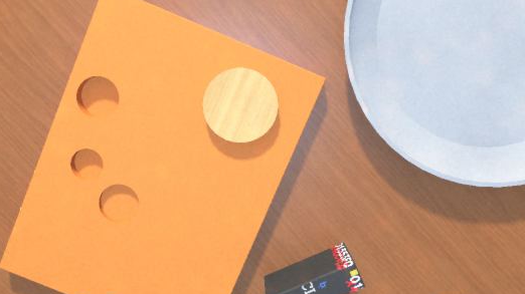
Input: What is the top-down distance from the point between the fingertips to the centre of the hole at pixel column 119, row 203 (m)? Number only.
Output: 0.090
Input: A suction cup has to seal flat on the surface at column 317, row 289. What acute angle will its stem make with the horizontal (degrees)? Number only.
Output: 90
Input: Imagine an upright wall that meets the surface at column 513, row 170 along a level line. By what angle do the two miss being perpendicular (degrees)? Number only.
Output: 31
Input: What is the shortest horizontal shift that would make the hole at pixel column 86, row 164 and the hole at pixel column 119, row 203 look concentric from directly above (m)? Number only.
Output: 0.032
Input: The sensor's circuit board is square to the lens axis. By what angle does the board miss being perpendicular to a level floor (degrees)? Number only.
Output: 79
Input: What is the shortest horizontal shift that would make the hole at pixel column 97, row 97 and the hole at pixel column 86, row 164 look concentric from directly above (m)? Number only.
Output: 0.043
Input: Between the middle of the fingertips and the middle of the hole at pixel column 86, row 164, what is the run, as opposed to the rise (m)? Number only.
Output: 0.110
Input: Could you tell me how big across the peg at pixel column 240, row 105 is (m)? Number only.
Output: 0.045
